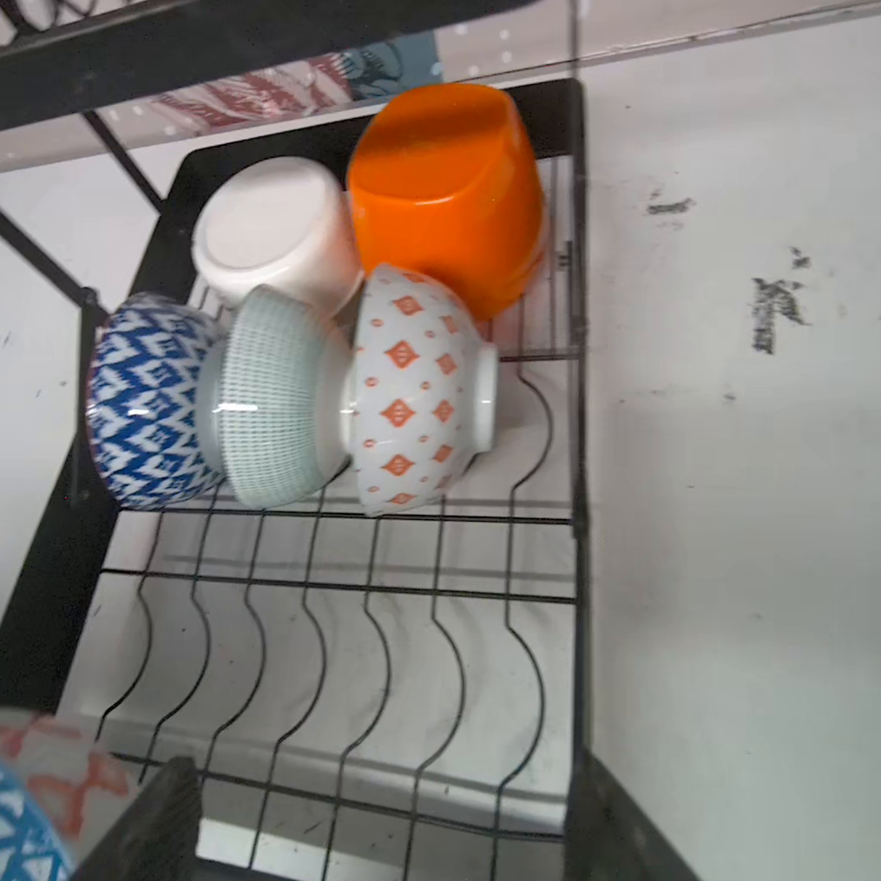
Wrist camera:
> Relative to the gripper's fingertips, which is farther away, the white bowl near x=272, y=233 or the orange-and-white patterned bowl near x=422, y=388?
[A] the orange-and-white patterned bowl
[B] the white bowl
B
> From the camera's view, to reach the orange plastic bowl near x=445, y=182, which way must the white bowl near x=272, y=233 travel horizontally?
[A] left
[B] right
B
> To be centred horizontally in the shot, must the blue bowl near x=155, y=345 move to the right or to the left?
[A] right
[B] left
A
> Hey, if I want the gripper to line up with the orange plastic bowl near x=445, y=182, should it head down or up in the picture?
[A] up
[B] down
A
> Tell me if the orange plastic bowl near x=445, y=182 is up or down from the blue bowl near x=155, y=345 in this photo.
[A] down
[B] up
B
> Would advancing the gripper 5.4 inches along its pointing direction leave the fingertips short of the point level with the blue bowl near x=155, y=345?
[A] No
[B] Yes
B
